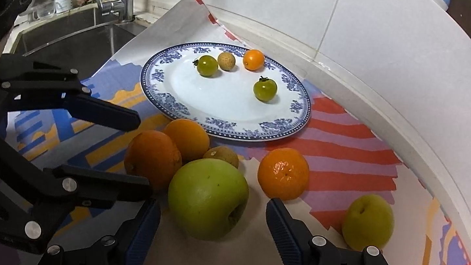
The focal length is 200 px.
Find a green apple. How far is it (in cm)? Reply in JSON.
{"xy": [207, 192], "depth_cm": 10.2}
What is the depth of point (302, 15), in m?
0.242
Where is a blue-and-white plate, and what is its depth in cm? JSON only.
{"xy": [222, 102], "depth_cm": 22.2}
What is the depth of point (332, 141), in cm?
21.3
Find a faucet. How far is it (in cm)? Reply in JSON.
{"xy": [122, 6], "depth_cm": 40.7}
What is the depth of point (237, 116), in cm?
20.9
